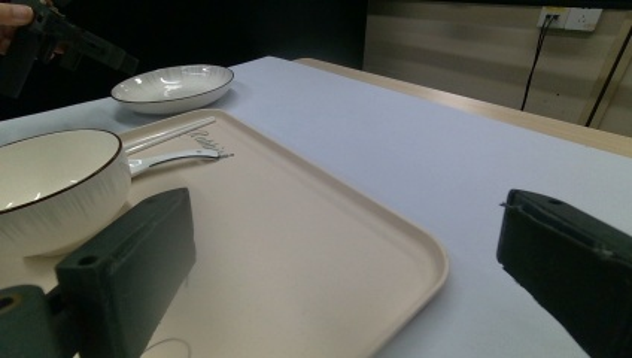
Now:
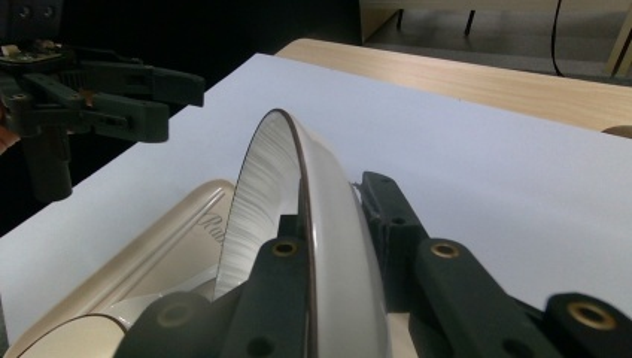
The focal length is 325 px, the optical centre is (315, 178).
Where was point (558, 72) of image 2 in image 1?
hidden
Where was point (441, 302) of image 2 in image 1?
on the gripper
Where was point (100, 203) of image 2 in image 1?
[100, 114]
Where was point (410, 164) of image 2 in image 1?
[373, 125]
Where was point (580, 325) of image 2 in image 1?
on the gripper
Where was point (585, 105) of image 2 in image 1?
[512, 121]
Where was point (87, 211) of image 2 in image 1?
[85, 117]
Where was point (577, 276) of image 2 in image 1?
[477, 189]
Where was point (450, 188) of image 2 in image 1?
[399, 139]
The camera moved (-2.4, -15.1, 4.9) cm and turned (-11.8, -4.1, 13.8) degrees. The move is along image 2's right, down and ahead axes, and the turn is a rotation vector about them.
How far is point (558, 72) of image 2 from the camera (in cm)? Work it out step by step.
Match in image 1: hidden, so can't triangulate
Estimated depth ~ 126.7 cm
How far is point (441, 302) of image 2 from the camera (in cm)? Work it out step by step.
Match in image 1: it moves with the camera, so can't triangulate
Estimated depth ~ 5.8 cm
